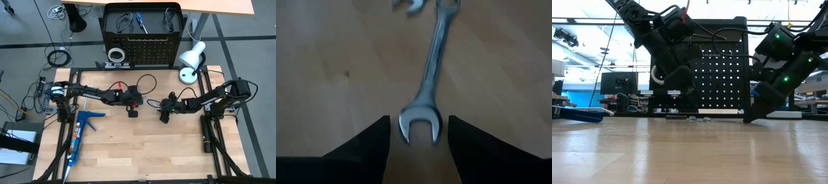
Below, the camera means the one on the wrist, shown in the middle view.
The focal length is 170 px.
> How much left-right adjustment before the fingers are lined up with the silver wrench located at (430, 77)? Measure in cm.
Looks like 1.1 centimeters right.
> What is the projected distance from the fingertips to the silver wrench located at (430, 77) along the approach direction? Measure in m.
0.029 meters from the fingertips.
